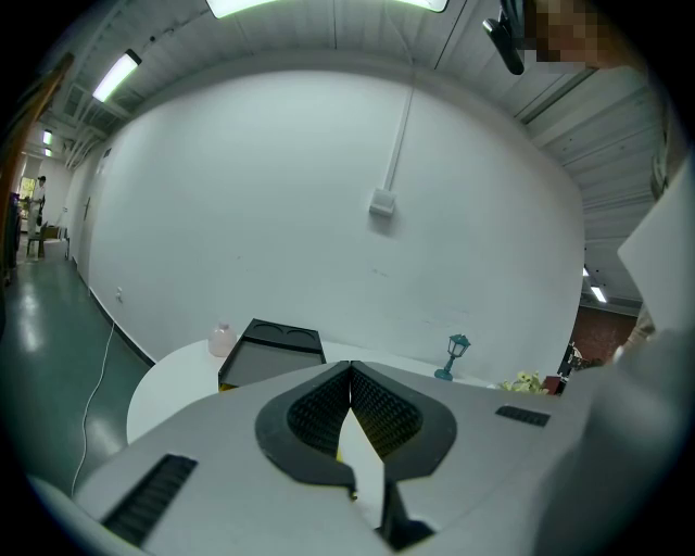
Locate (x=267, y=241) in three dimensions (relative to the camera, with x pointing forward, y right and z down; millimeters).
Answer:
(611, -318, -153)

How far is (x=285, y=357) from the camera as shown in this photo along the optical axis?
0.34 metres

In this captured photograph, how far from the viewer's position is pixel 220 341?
0.34 meters

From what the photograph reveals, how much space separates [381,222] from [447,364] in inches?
23.87

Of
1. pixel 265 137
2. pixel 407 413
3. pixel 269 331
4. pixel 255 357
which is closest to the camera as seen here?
pixel 407 413

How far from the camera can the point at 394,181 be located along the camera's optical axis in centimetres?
60.2

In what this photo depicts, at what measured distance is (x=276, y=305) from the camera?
2.062 feet

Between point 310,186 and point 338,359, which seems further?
point 310,186

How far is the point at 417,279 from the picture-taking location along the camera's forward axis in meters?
0.63

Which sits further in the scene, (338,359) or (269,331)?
(338,359)

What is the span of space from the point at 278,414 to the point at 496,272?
3.154 ft

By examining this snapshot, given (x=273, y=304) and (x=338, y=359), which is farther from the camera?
(x=273, y=304)

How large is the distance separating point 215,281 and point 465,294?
1.12 metres

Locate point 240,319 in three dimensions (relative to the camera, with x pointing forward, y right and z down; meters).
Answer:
(0.631, -0.463, 0.176)

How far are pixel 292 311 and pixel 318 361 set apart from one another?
312mm

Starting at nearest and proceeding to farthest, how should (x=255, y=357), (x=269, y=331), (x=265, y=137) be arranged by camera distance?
(x=255, y=357)
(x=269, y=331)
(x=265, y=137)

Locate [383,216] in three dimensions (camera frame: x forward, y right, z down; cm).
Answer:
(61.3, 14.6, -25.0)

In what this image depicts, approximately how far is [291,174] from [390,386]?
2.491 ft

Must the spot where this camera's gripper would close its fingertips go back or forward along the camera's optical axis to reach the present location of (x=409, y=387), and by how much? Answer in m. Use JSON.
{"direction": "back", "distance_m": 0.039}

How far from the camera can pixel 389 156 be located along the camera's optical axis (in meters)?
0.59

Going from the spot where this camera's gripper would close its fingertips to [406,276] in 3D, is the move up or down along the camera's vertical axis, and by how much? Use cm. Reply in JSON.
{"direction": "up", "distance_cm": 6.7}

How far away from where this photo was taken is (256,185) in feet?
1.94

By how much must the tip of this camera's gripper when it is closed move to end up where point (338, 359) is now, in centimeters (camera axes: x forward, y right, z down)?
(38.5, -3.5, 20.6)

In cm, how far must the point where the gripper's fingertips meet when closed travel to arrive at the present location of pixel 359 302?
52.7

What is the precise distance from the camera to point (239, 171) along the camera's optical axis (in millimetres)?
585

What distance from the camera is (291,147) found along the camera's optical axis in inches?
22.95

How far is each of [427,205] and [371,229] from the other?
266mm
